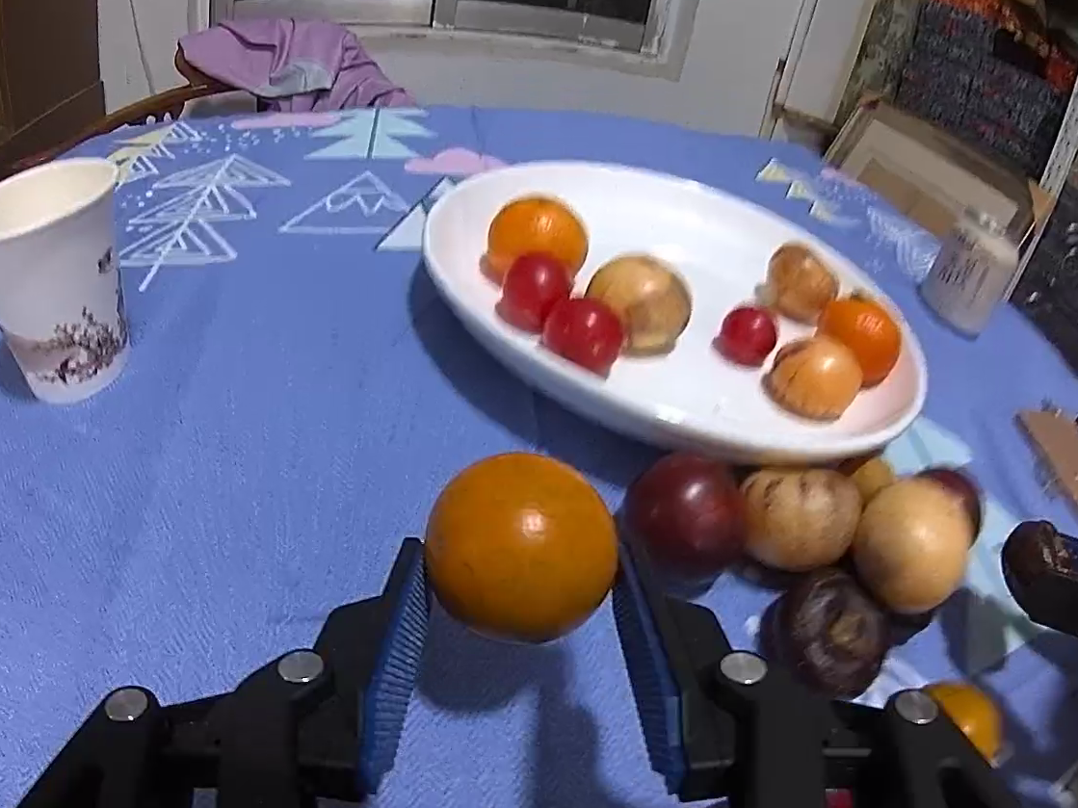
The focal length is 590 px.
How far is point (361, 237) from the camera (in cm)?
31.4
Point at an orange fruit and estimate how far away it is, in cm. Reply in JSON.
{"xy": [531, 225], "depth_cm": 25.6}
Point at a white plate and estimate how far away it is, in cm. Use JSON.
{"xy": [692, 390], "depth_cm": 24.1}
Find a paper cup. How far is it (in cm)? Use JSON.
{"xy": [39, 238], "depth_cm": 14.3}
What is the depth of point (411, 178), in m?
0.384
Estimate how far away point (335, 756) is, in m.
0.063
